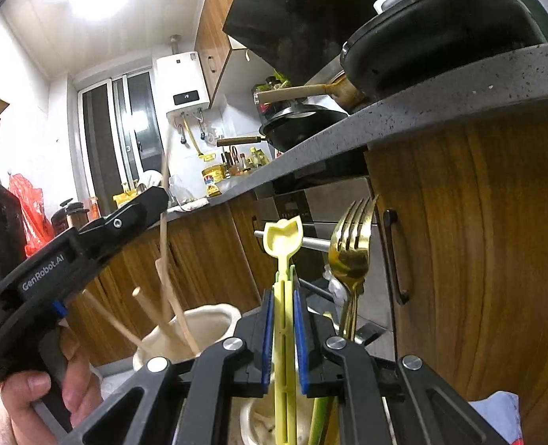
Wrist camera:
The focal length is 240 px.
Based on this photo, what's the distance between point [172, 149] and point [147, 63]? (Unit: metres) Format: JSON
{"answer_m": 0.968}
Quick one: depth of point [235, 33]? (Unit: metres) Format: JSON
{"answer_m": 0.985}
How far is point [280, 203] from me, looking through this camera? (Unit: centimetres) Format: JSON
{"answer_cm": 67.1}
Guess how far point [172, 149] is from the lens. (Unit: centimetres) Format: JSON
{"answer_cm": 172.5}
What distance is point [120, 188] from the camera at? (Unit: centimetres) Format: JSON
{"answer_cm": 167.6}
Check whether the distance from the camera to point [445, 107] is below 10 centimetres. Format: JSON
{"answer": false}
